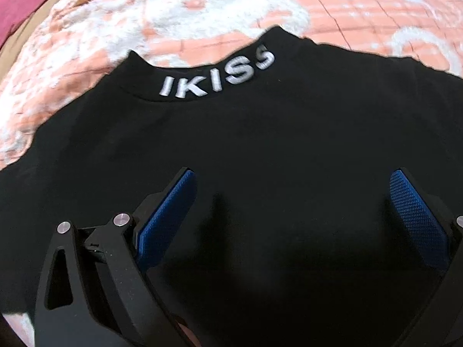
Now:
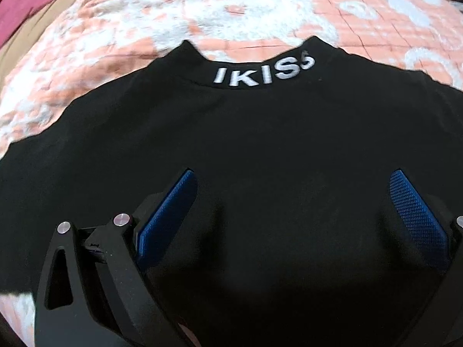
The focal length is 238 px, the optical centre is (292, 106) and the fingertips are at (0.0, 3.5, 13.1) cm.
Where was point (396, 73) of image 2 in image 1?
[378, 62]
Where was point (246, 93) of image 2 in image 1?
[196, 103]
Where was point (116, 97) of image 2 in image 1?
[73, 120]
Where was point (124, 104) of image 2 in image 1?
[81, 126]
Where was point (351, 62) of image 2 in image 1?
[320, 53]
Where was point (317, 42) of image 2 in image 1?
[277, 34]
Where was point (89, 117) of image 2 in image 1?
[54, 141]
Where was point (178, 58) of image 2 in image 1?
[123, 73]
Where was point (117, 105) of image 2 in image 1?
[76, 128]
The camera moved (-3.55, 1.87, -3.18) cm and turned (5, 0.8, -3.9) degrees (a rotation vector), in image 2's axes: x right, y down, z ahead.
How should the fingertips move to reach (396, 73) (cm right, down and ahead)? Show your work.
In image 1: (378, 62)
Lens distortion: too large to triangulate
Depth by eye: about 23.1 cm
Right of the camera: about 11.0 cm
Down from the camera: about -3.5 cm
Offset = (right, down, depth) - fingertips = (11.0, -3.5, 23.1) - (0.0, 3.5, 13.1) = (11.0, -7.0, 10.0) cm
Is that point where the fingertips would close? no
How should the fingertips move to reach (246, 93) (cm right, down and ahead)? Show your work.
In image 1: (196, 103)
Lens distortion: too large to triangulate
Depth by eye: about 19.0 cm
Right of the camera = (x - centre x) * depth / focal length = (246 - 292) * 19.0 / 238 = -3.7 cm
Down from the camera = (y - centre y) * depth / focal length = (93 - 106) * 19.0 / 238 = -1.0 cm
Offset = (right, down, depth) - fingertips = (-3.7, -1.0, 19.0) - (0.0, 3.5, 13.1) = (-3.7, -4.5, 5.9) cm
Is that point where the fingertips would close? no
